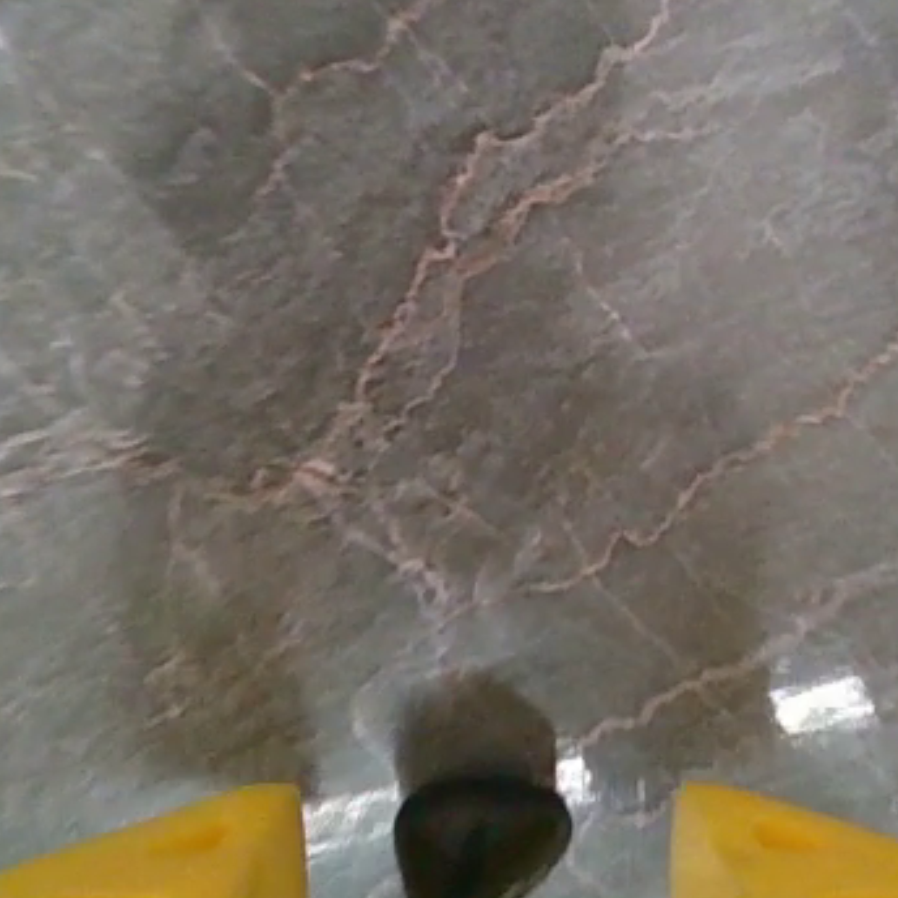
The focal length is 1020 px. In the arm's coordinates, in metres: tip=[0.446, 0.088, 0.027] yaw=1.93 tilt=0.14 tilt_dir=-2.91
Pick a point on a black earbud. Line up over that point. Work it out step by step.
Black earbud: at (473, 854)
Going straight down, the gripper lands at: (492, 832)
Error right in the picture ≈ -0.001 m
Error up in the picture ≈ -0.001 m
Picture right, in the arm's axes = (cos(yaw), sin(yaw)) = (cos(1.93), sin(1.93)) = (-0.352, 0.936)
Picture up, in the arm's axes = (-sin(yaw), cos(yaw)) = (-0.936, -0.352)
Move = error right × picture right + error up × picture up = -0.001 × (-0.352, 0.936) + (-0.001) × (-0.936, -0.352) = (0.001, -0.001) m
Target = tip + move = (0.446, 0.088) + (0.001, -0.001) = (0.447, 0.087) m
Length of the move = √(0.001² + (-0.001)²) = 0.001 m
Already lined up (within 0.02 m)? 0.001 < 0.02, so yes
